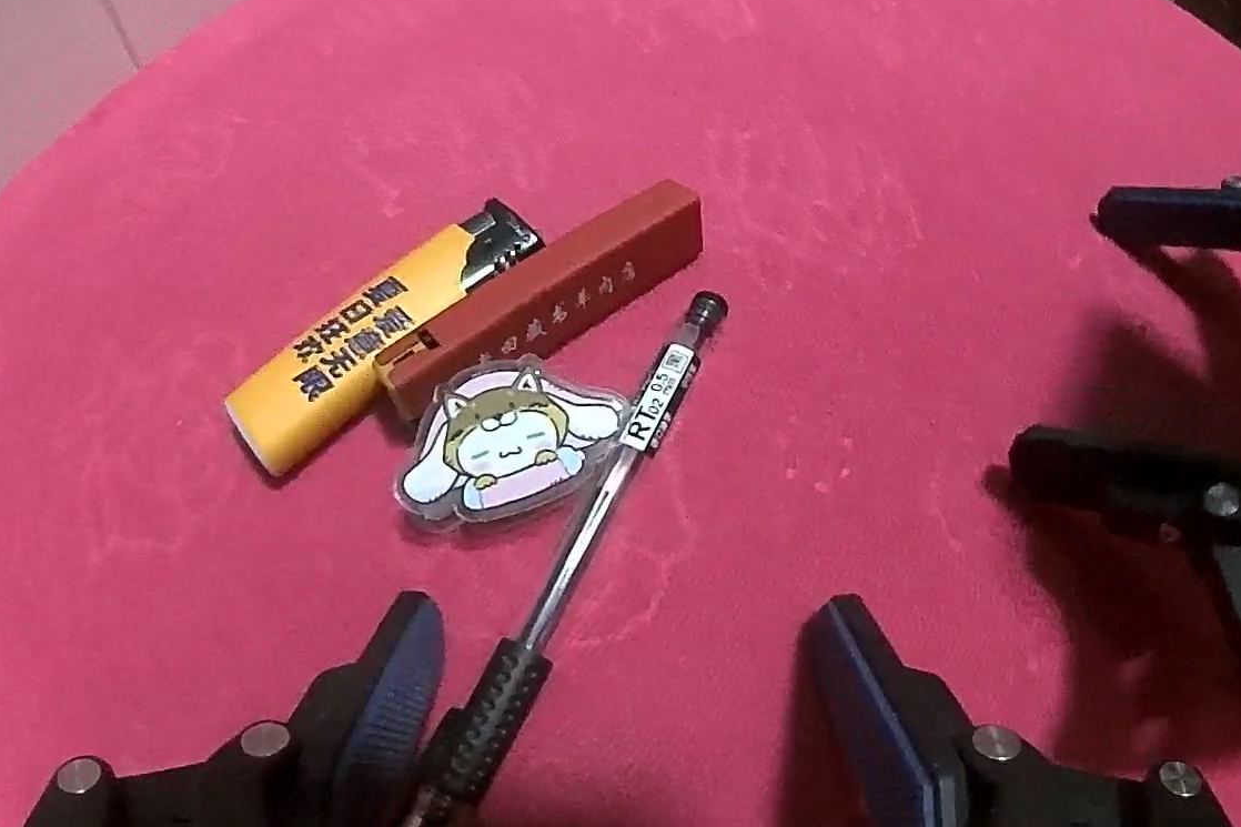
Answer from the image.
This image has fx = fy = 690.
Of right or left, which half of the picture lacks the part of the pink cloth at (855, 103)?
=> Left
Should a person facing the camera turn left to look at the yellow lighter?
=> No
